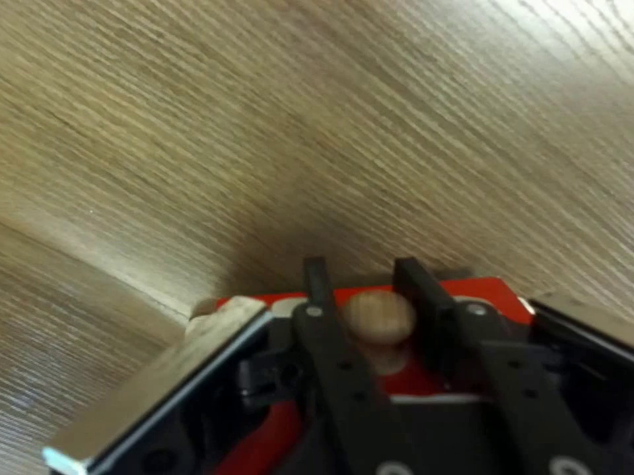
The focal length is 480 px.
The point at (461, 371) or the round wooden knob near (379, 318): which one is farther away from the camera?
the round wooden knob near (379, 318)
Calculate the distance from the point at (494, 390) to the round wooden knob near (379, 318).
6.2 centimetres
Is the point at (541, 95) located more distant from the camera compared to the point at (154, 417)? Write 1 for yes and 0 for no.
1
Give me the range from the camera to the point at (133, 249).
19.7 centimetres
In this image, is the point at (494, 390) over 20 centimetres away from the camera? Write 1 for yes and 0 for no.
0
